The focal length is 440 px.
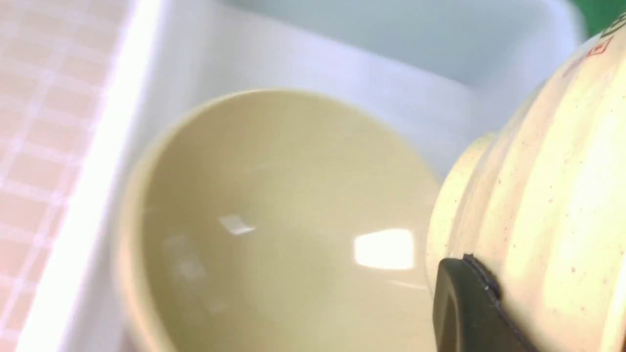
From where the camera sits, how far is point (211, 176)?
289mm

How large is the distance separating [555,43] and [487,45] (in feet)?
0.25

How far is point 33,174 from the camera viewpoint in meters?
0.40

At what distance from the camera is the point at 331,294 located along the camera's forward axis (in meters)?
0.32

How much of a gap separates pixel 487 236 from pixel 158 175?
0.615ft

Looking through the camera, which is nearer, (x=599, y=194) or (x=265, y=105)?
(x=599, y=194)

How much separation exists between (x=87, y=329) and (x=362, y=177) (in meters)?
0.21

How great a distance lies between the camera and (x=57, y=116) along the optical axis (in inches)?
16.82

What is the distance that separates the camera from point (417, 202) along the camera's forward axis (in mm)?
330

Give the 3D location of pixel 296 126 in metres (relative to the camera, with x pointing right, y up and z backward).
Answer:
(-0.013, 0.039, -0.314)

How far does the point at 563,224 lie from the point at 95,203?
260 mm

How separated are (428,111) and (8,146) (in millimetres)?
458

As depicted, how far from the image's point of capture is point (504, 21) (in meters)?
0.50

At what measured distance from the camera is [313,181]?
1.115ft

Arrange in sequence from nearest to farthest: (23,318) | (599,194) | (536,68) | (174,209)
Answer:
(599,194)
(174,209)
(23,318)
(536,68)

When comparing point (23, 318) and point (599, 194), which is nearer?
point (599, 194)

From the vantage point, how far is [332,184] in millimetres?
342

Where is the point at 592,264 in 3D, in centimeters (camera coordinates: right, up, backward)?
(4.9, -1.5, -7.9)

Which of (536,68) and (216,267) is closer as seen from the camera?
(216,267)

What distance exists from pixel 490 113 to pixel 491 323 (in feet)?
1.66

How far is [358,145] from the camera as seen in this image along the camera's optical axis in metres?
0.33

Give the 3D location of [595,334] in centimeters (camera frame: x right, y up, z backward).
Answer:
(4.8, -2.6, -7.6)

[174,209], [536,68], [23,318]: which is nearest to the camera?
[174,209]
